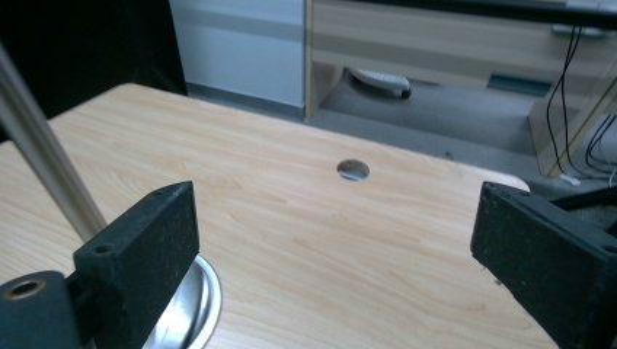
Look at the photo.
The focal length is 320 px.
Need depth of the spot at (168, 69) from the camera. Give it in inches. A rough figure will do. Approximately 60 in.
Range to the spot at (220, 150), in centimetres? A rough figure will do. Approximately 52 cm.
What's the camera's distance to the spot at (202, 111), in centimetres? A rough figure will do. Approximately 61 cm.
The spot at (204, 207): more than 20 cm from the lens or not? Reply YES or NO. YES.
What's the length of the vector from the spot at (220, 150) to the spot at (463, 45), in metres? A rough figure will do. Approximately 1.15 m.
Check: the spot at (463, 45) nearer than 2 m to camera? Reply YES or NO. YES.
